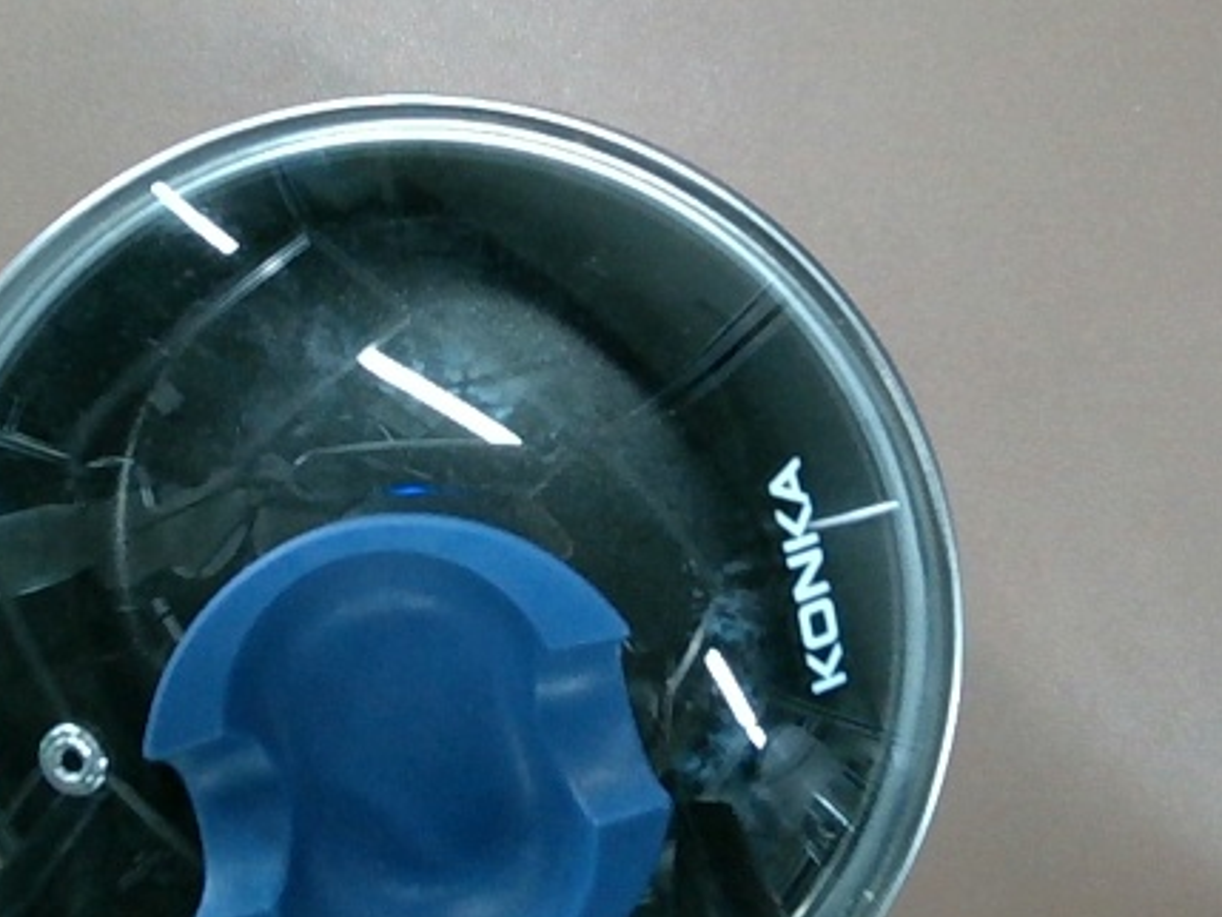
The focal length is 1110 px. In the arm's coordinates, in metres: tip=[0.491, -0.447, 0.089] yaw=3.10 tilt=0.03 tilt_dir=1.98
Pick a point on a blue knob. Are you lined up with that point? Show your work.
Blue knob: pixel (391, 719)
Where the gripper would land: (398, 834)
Offset right in the image ≈ 0.001 m
Offset up in the image ≈ 0.029 m
Image right, in the arm's axes = (cos(yaw), sin(yaw)) = (cos(3.10), sin(3.10)) = (-0.999, 0.042)
Image up, in the arm's axes = (-sin(yaw), cos(yaw)) = (-0.042, -0.999)
Move = offset right × image right + offset up × image up = 0.001 × (-0.999, 0.042) + 0.029 × (-0.042, -0.999) = (-0.002, -0.029) m
Target = tip + move = (0.491, -0.447) + (-0.002, -0.029) = (0.489, -0.476) m
Distance to move = √((-0.002)² + (-0.029)²) = 0.029 m
Lined up (within 0.02 m)? 0.029 ≥ 0.02, so no
